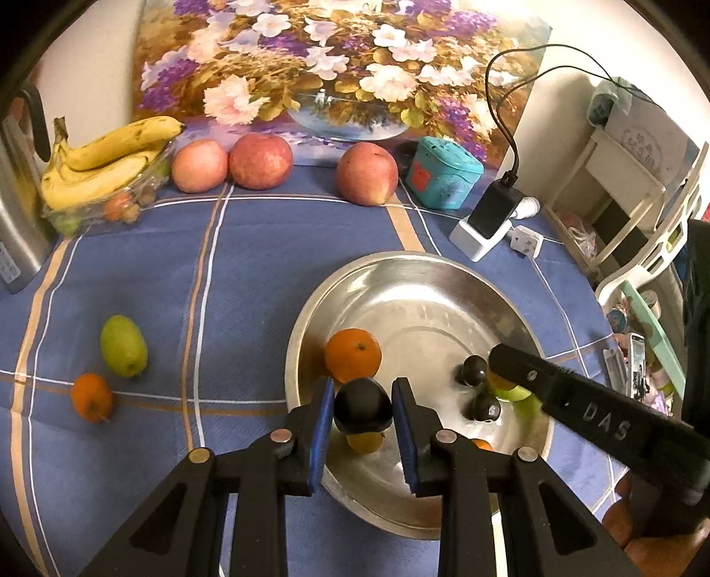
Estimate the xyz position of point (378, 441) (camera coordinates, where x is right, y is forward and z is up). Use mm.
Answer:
(12, 159, -82)

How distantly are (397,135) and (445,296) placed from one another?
24.9cm

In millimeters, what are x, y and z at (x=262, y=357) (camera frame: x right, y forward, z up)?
(-71, 188, -33)

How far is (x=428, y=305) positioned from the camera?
251mm

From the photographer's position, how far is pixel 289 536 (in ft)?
0.415

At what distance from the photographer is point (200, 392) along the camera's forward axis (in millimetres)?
162

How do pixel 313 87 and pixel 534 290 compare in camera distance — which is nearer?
pixel 313 87

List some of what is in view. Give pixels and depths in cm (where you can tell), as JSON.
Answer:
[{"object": "green mango", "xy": [123, 345]}, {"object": "metal bowl", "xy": [400, 271], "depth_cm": 23.8}, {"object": "white power strip", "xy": [475, 243], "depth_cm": 29.9}, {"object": "flower painting", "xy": [320, 67]}, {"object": "dark plum", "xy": [363, 406], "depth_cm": 10.9}, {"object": "small orange", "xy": [92, 396]}]

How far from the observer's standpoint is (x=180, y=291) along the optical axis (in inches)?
7.70

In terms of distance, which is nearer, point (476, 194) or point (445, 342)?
point (445, 342)

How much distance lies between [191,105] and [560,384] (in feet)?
1.412

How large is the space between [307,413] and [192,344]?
0.140 meters

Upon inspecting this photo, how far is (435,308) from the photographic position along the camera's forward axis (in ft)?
0.824

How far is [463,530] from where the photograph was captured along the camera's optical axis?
0.041m

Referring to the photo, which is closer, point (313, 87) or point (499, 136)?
point (313, 87)

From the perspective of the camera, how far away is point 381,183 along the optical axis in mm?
280

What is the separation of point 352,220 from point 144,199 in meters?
0.247

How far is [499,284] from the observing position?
304 mm
